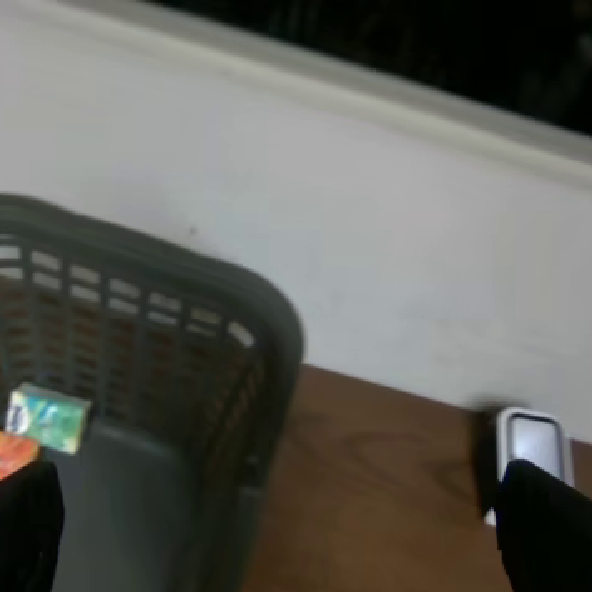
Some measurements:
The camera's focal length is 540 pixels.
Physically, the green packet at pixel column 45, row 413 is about 7.6 centimetres in length.
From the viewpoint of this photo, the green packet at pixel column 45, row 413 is 52.8 centimetres away.
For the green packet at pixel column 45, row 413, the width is 5.1 centimetres.
